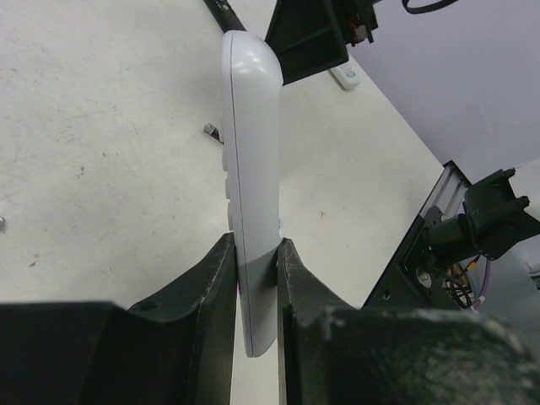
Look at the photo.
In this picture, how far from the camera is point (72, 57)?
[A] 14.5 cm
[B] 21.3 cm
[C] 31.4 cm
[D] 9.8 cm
[C]

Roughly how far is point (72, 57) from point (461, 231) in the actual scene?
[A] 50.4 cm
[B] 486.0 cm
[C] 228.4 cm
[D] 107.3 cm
[A]

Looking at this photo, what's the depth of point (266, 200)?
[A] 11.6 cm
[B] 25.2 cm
[A]

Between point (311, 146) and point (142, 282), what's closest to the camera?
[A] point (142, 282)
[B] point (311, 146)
[A]

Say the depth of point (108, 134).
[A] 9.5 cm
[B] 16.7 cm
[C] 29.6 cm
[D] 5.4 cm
[C]

